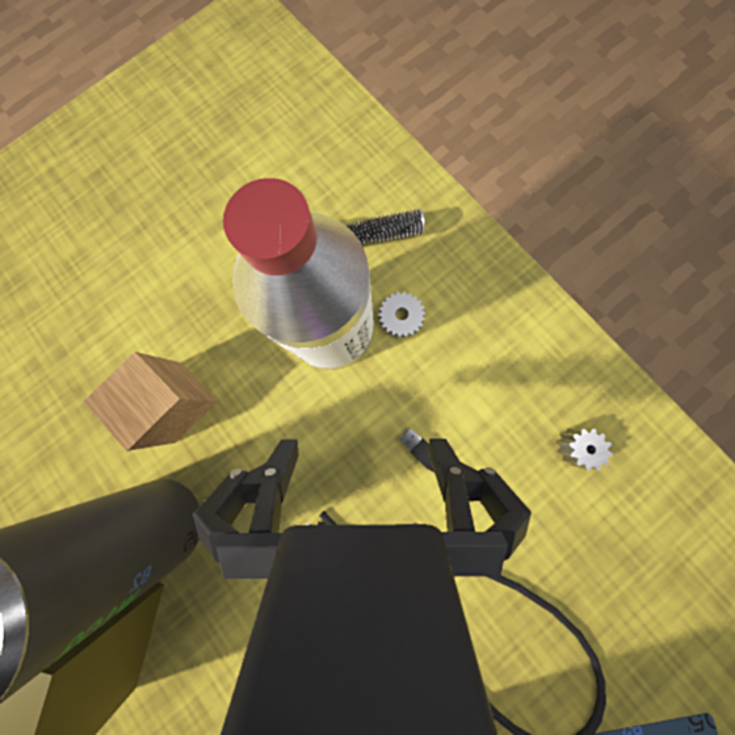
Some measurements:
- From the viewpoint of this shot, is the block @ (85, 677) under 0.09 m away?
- no
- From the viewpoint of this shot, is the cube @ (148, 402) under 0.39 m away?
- yes
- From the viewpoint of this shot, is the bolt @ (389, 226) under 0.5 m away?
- yes
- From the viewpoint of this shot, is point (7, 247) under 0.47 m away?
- yes
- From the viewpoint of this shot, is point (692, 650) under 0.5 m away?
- yes
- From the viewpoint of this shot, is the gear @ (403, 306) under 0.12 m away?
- no
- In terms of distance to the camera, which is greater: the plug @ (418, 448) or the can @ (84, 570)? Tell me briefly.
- The plug is further.
